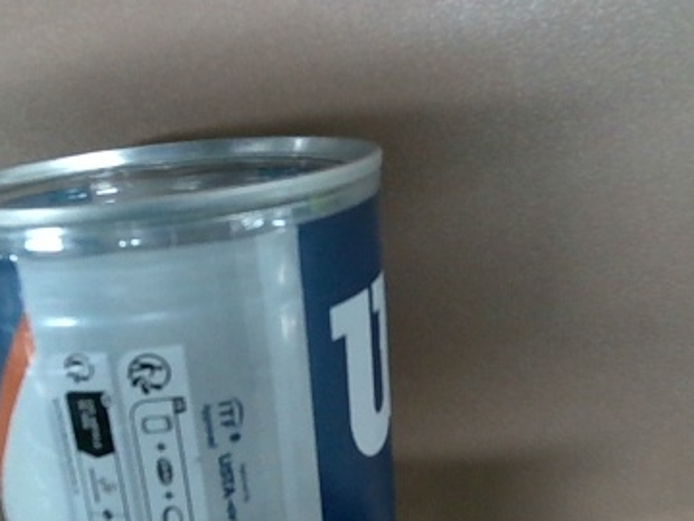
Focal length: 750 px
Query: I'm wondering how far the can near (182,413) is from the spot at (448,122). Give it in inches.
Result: ~3.5 inches
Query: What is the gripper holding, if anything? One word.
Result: Nothing
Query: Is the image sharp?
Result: No, somewhat blurry and grainy.
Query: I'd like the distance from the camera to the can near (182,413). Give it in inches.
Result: Somewhere near 4.3 inches.
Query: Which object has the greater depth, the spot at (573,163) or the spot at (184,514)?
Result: That would be the spot at (573,163).
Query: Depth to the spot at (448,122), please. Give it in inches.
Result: Its depth is about 6.4 inches.
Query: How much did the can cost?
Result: The photo doesn't show what the can cost, so I can't tell.
